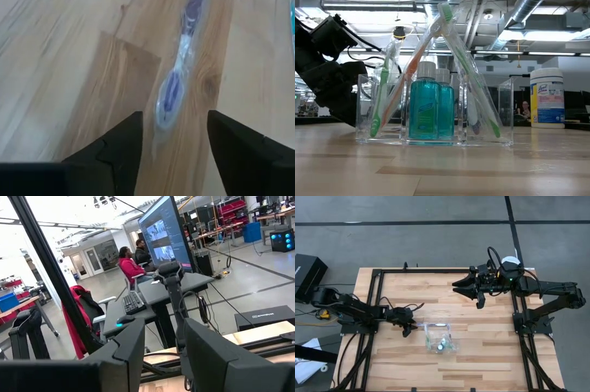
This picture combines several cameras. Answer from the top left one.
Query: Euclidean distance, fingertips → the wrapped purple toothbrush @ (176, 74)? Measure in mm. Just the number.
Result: 34
